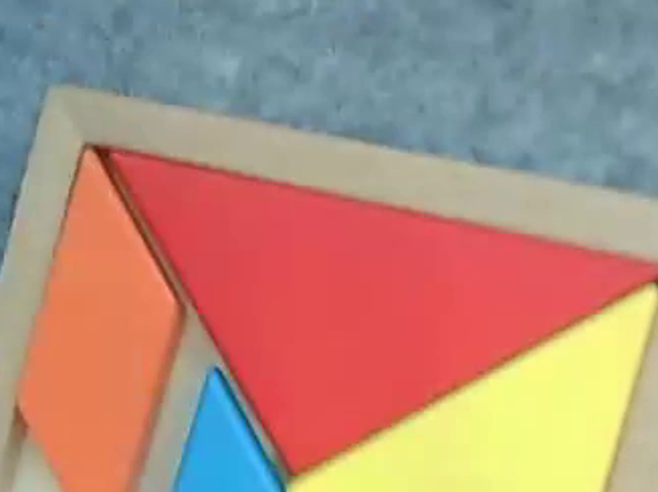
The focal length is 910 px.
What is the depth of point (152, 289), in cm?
16.1
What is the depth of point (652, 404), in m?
0.143
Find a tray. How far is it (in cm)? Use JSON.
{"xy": [360, 156], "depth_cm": 15.4}
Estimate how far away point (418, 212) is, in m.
0.151
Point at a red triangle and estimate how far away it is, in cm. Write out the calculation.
Position in the image: (360, 309)
Endpoints: (335, 454), (388, 206)
Span in pixels = √((388 − 335)² + (454 − 206)²) = 254 px
Real span ≈ 4.3 cm
Distance = focal length × real span ÷ span in pixels = 910 × 4.3 ÷ 254 = 15.4 cm
